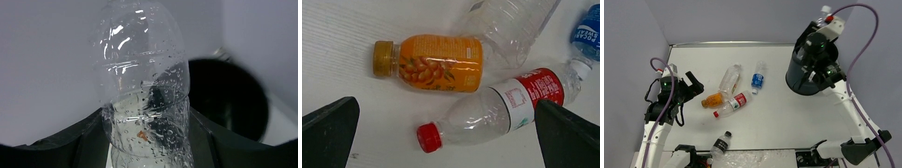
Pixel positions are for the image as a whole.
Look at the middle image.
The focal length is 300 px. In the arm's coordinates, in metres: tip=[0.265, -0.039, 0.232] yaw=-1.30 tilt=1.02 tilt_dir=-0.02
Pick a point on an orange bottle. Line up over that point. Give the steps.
Orange bottle: pixel (438, 62)
Spot straight below the gripper: (372, 96)
Offset right in the image ≈ 0.056 m
Offset up in the image ≈ 0.035 m
Image right, in the arm's axes = (cos(yaw), sin(yaw)) = (cos(-1.30), sin(-1.30)) = (0.267, -0.964)
Image up, in the arm's axes = (-sin(yaw), cos(yaw)) = (0.964, 0.267)
Move = offset right × image right + offset up × image up = 0.056 × (0.267, -0.964) + 0.035 × (0.964, 0.267) = (0.049, -0.045) m
Goal = tip + move = (0.265, -0.039) + (0.049, -0.045) = (0.314, -0.084) m
Distance to move = √(0.049² + (-0.045)²) = 0.067 m
Already lined up (within 0.02 m)? 0.067 ≥ 0.02, so no
